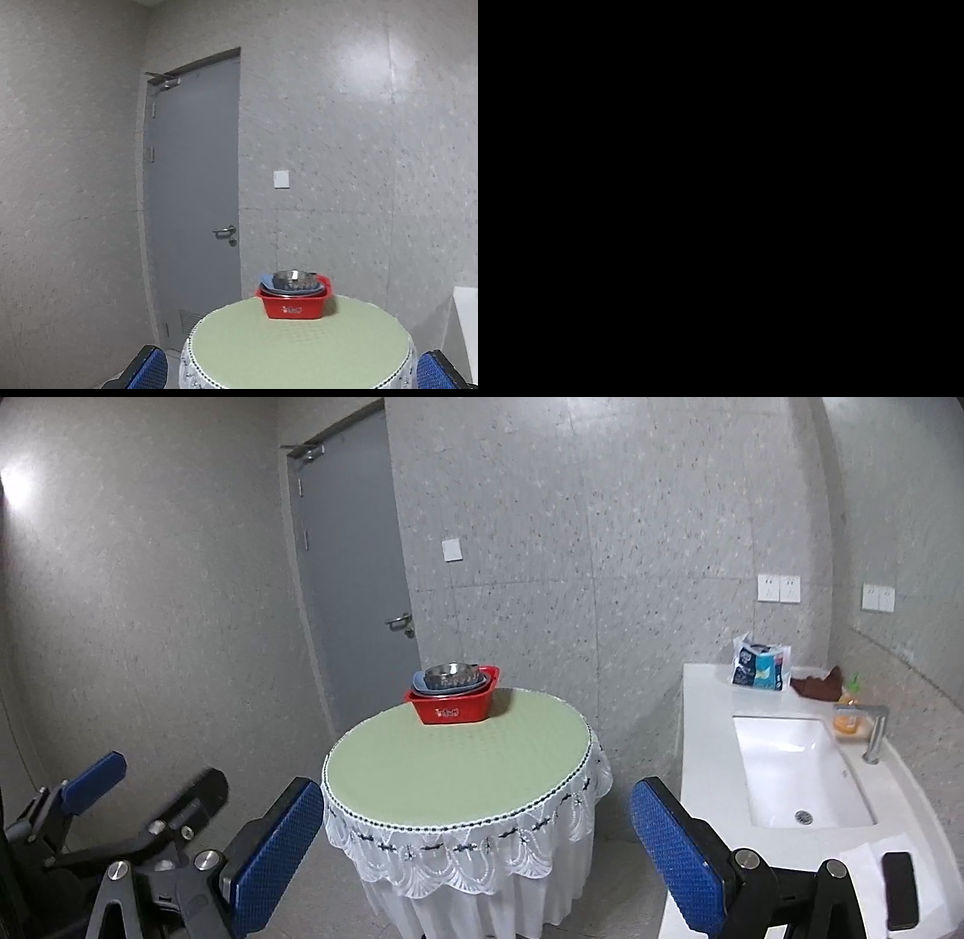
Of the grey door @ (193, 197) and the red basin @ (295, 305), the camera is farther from the grey door.
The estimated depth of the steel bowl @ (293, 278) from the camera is 0.93 m.
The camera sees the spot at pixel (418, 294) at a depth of 1.19 m.
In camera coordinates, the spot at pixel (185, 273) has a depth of 2.11 m.
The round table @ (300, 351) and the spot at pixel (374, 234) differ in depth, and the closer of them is the round table @ (300, 351).
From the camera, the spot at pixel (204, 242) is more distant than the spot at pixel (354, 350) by 1.32 m.
